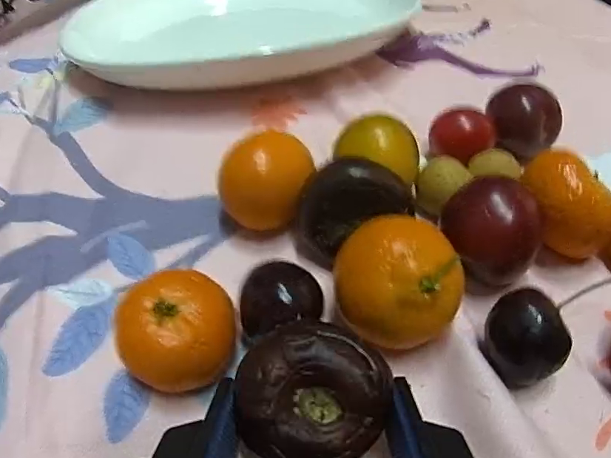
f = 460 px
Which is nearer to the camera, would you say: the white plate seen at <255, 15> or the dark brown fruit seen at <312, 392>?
Closer: the dark brown fruit
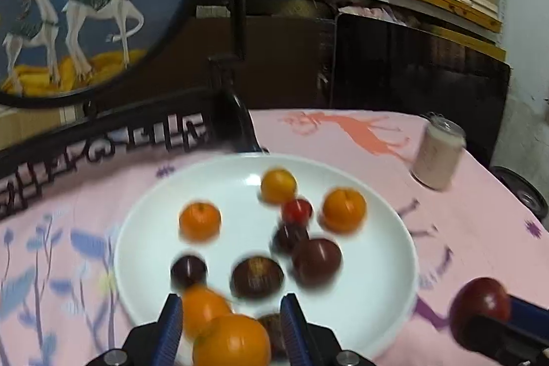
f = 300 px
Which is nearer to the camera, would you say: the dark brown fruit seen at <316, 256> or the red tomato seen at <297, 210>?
Closer: the dark brown fruit
